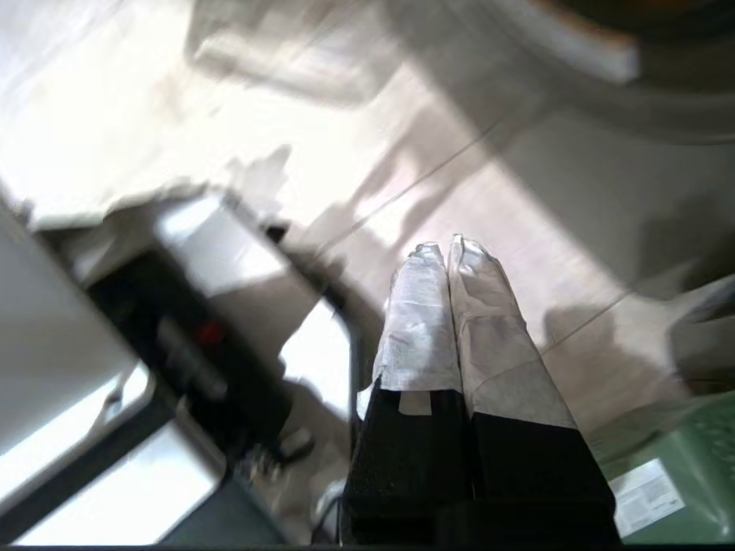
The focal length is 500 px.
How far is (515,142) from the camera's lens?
0.664 m

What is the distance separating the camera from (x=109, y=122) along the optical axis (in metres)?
0.992

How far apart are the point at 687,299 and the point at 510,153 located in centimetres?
32.7

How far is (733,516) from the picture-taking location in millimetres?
616

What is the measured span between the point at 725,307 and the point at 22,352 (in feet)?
2.122

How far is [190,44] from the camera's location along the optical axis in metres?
0.989

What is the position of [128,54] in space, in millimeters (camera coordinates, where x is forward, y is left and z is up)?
(1017, 469, 434)

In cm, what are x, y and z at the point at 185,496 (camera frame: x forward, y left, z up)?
(30.8, 10.9, -13.3)

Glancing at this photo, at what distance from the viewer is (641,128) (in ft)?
1.354

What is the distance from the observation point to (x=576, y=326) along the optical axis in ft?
2.412

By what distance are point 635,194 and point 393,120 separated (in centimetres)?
47.5

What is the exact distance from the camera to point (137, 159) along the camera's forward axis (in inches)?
37.82

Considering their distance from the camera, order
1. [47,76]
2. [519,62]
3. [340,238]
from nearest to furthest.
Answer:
1. [519,62]
2. [340,238]
3. [47,76]

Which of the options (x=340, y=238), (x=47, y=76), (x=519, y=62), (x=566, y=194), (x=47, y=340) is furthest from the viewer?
(x=47, y=76)

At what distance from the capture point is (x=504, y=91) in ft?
1.906

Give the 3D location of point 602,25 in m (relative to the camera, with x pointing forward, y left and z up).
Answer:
(0.419, -0.203, 0.216)

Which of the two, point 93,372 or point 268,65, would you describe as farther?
point 268,65

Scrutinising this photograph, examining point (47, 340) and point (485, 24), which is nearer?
point (47, 340)

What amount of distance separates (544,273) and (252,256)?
1.441 feet

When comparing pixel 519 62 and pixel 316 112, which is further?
pixel 316 112

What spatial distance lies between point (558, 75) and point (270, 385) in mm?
438

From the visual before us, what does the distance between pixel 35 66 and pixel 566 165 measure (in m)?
1.064

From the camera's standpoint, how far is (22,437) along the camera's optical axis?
1.046 feet
